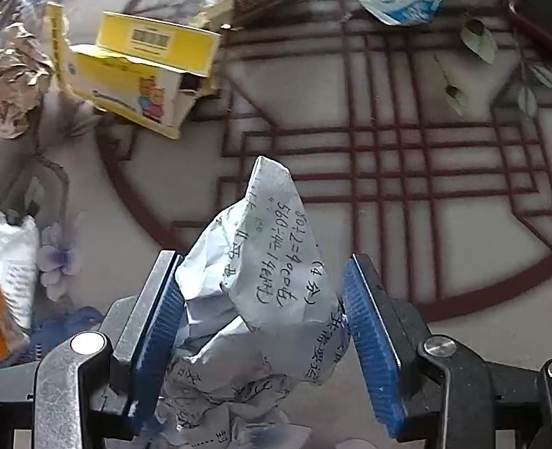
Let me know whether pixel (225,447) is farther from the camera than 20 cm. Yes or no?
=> no
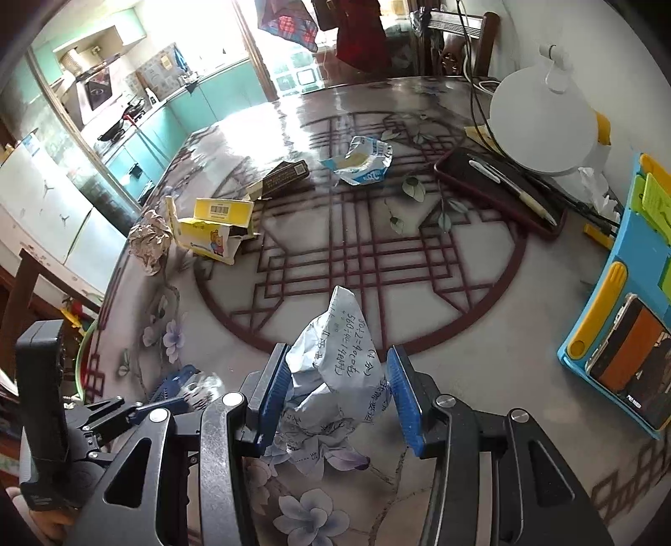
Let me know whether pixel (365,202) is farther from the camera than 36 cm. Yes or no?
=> no
